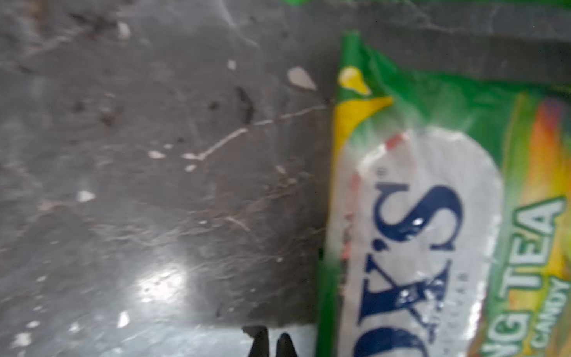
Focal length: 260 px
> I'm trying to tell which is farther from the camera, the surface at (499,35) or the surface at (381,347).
The surface at (499,35), I'd say.
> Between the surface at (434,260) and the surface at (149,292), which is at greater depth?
Looks like the surface at (149,292).
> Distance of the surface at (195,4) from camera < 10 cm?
yes
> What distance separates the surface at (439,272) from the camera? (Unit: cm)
It's about 6.2 cm away.
